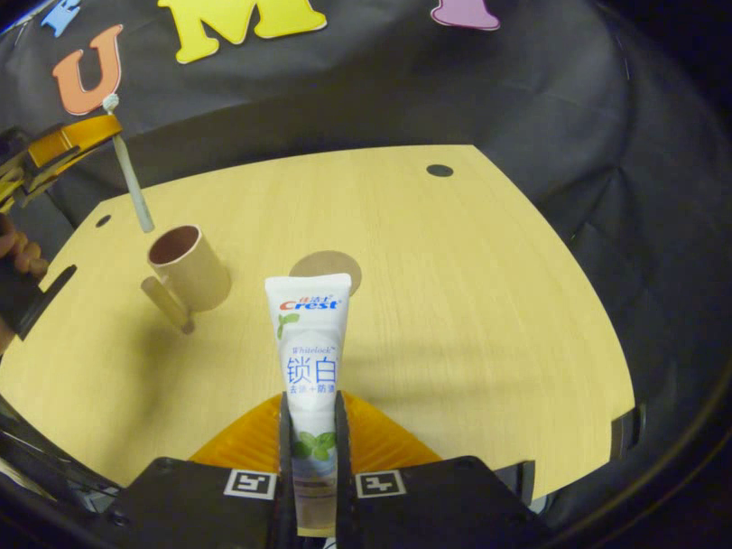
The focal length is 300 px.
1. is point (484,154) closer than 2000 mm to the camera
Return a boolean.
true
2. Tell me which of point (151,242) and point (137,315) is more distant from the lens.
point (151,242)
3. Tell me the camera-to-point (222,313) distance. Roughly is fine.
about 322 mm
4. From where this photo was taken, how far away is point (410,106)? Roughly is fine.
about 525 mm
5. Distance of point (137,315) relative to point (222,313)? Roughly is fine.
about 148 mm
